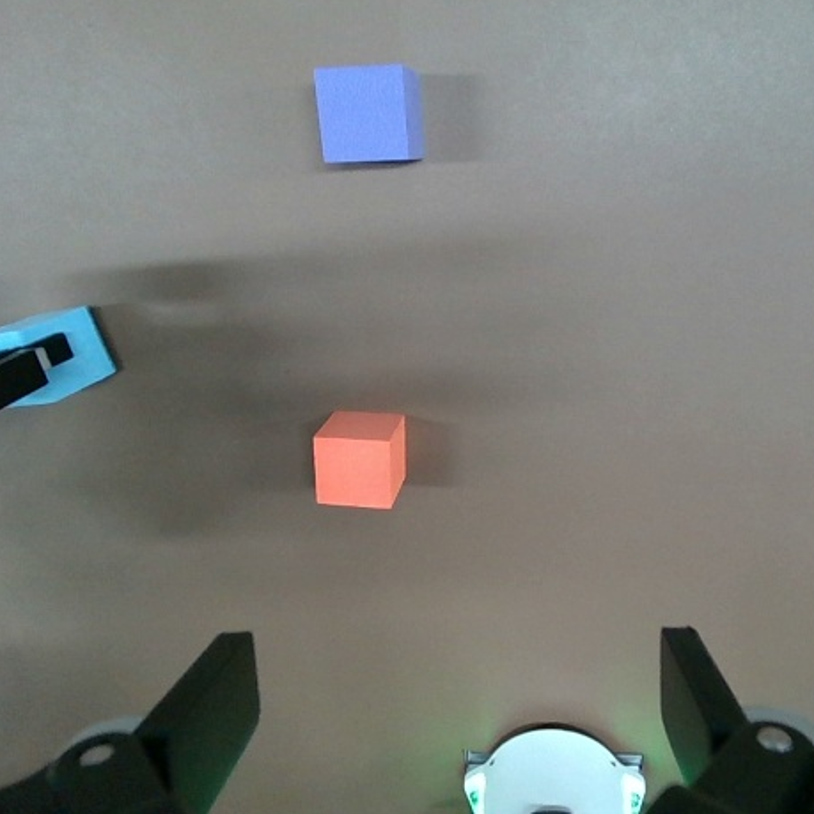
<question>On screen, must the blue block at column 367, row 103 move down or up to reach the orange block at column 360, row 446?</question>
<answer>down</answer>
<question>The blue block at column 367, row 103 wider than 10 cm?</question>
<answer>no</answer>
